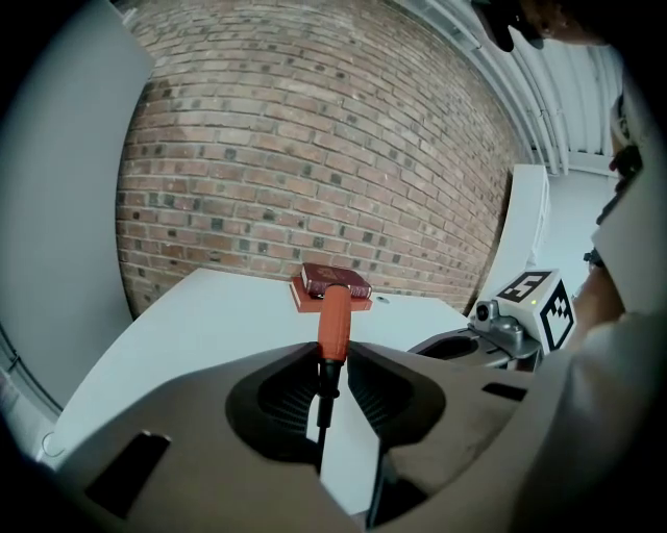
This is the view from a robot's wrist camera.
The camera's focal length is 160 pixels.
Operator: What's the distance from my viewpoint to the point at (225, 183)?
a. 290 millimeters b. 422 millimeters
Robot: b
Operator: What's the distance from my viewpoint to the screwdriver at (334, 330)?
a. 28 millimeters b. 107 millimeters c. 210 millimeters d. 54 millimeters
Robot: b
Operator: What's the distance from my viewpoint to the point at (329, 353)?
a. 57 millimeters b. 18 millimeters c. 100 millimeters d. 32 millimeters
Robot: c
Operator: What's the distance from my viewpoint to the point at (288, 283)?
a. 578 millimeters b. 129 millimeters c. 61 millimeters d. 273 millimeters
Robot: a
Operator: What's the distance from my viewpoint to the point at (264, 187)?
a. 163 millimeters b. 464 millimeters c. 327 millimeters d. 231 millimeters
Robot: b
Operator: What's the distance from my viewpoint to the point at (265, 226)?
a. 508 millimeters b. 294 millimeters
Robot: a
